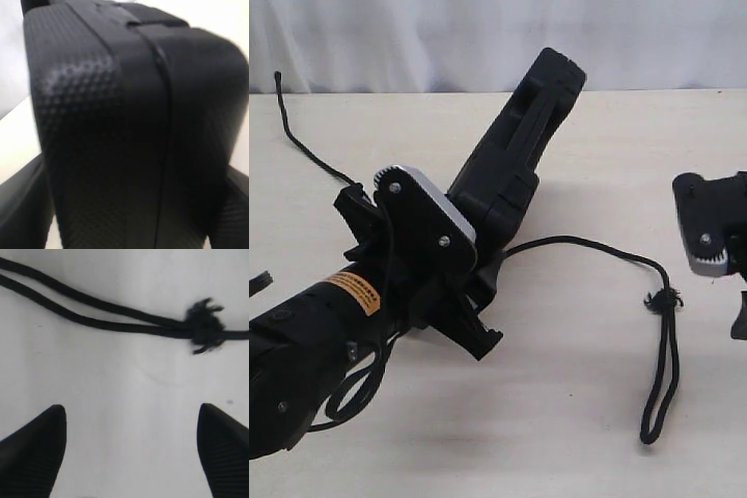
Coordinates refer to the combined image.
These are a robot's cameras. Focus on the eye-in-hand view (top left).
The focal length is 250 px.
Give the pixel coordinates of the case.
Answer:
(134, 104)

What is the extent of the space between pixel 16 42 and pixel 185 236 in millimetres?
518

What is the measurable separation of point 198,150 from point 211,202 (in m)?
0.03

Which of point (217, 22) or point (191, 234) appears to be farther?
point (217, 22)

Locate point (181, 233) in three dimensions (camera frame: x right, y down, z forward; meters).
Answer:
(0.020, 0.038, 0.092)

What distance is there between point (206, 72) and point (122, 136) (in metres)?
0.03

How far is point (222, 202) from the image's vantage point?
0.299 feet

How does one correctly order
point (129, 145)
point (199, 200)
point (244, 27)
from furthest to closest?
point (244, 27)
point (199, 200)
point (129, 145)

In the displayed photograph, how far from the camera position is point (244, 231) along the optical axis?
0.07 meters

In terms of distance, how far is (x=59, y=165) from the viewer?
0.06m

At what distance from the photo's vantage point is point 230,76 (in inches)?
2.46

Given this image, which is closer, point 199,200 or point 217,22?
point 199,200

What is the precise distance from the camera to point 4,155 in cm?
42.8

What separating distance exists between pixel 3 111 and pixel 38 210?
1.627 feet

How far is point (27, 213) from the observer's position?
0.289 ft

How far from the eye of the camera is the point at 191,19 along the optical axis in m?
0.45

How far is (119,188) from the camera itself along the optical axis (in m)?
0.07

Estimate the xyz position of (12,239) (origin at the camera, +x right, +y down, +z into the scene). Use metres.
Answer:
(-0.033, 0.033, 0.076)
